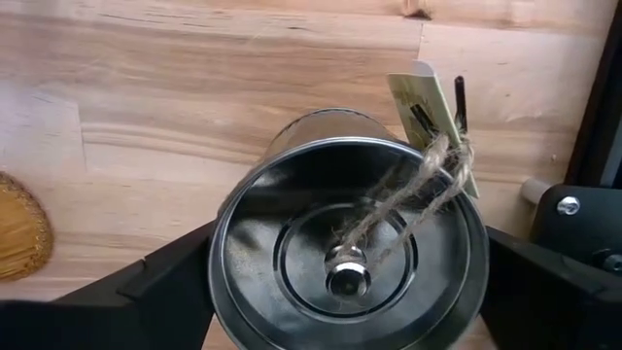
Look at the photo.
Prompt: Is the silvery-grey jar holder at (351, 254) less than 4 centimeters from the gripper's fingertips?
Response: Yes

